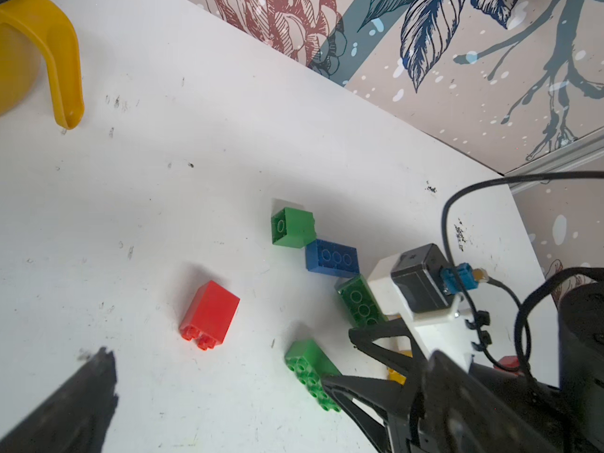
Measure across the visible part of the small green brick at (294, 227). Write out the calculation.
Actual size ≈ 4.8 cm
Endpoints: (272, 227), (314, 227)
Size in the image = 314 - 272 = 42 px
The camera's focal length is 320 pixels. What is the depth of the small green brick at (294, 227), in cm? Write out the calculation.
Distance = focal length × actual size / size in the image = 320 × 4.8 / 42 = 36.6 cm
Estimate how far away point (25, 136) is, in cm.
27.6
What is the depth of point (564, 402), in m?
0.17
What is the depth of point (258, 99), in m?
0.45
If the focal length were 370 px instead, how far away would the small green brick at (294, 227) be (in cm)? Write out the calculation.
Distance = focal length × actual size / size in the image = 370 × 4.8 / 42 = 42.3 cm
